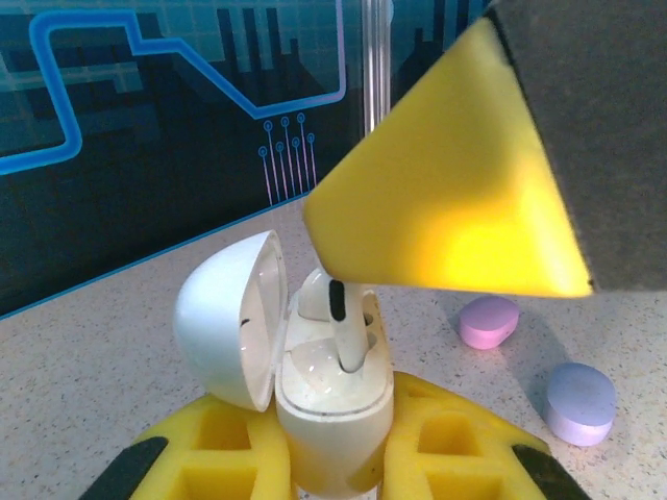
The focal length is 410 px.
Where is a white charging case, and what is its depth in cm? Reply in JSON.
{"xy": [334, 401], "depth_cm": 5.9}
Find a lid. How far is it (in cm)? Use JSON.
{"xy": [230, 313], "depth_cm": 6.0}
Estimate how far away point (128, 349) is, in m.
0.38
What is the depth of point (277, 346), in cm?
7.3
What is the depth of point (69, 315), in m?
0.44
